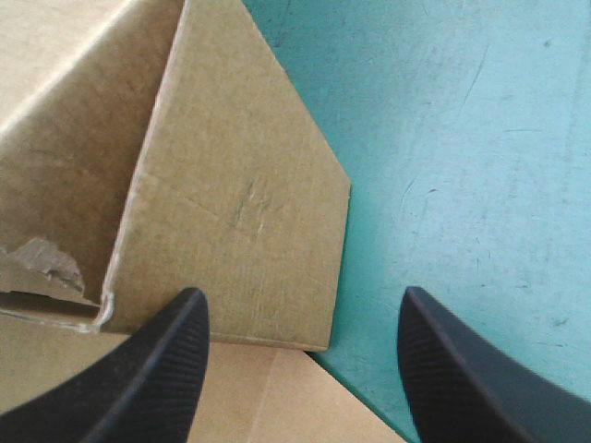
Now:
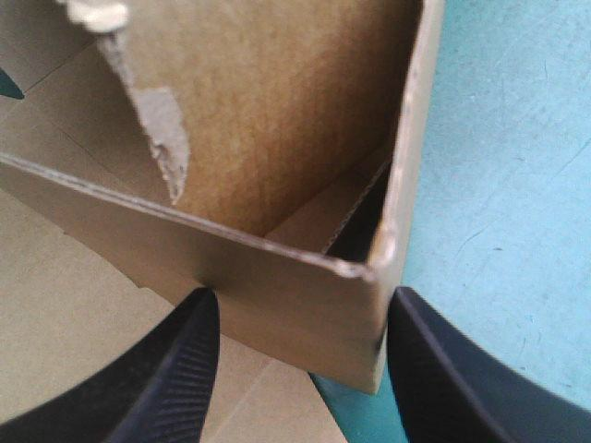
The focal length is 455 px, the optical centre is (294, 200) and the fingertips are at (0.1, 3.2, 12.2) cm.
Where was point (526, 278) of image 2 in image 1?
[463, 207]
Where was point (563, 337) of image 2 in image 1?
[509, 246]
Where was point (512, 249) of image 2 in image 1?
[444, 186]
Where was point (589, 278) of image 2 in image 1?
[516, 188]
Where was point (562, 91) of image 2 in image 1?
[446, 26]
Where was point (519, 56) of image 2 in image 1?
[399, 7]
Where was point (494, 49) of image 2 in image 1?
[376, 8]
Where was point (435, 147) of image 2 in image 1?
[353, 119]
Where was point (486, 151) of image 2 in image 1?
[396, 107]
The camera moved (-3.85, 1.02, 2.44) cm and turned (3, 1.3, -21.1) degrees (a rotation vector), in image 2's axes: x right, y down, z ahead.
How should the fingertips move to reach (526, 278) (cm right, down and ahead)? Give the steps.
Same point in image 1: (463, 207)
Lens distortion: small
With the camera's turn undone = (463, 207) rotated by (-3, -1.3, 21.1) degrees = (434, 289)
Disparity in x = 434 − 526 = -92 px
Pixels from centre = 434 − 294 = 140 px
Depth = (focal length × move right − pixels from centre × move ahead) / disparity = (455 × (-3.85) − 140 × 2.44) / (-92) = (-1751.75 − 341.6) / (-92) = -2093.35 / (-92) = 22.8 cm
Right of the camera = (x − centre x) × depth / focal length = (526 − 294) × 22.8 / 455 = 11.6 cm
Down from the camera = (y − centre y) × depth / focal length = (278 − 200) × 22.8 / 455 = 3.9 cm
Offset = (right, down, depth) − fingertips = (11.6, 3.9, 22.8) − (0.1, 3.2, 12.2) = (11.5, 0.7, 10.6) cm
Between the fingers? no
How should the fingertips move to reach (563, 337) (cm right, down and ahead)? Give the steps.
Same point in image 1: (509, 246)
Lens distortion: small
With the camera's turn undone = (509, 246) rotated by (-3, -1.3, 21.1) degrees = (464, 342)
Disparity in x = 464 − 563 = -99 px
Pixels from centre = 464 − 294 = 170 px
Depth = (focal length × move right − pixels from centre × move ahead) / disparity = (455 × (-3.85) − 170 × 2.44) / (-99) = (-1751.75 − 414.8) / (-99) = -2166.55 / (-99) = 21.9 cm
Right of the camera ≈ 12.8 cm
Down from the camera ≈ 6.5 cm
Offset = (right, down, depth) − fingertips = (12.8, 6.5, 21.9) − (0.1, 3.2, 12.2) = (12.7, 3.3, 9.7) cm
Between the fingers? no
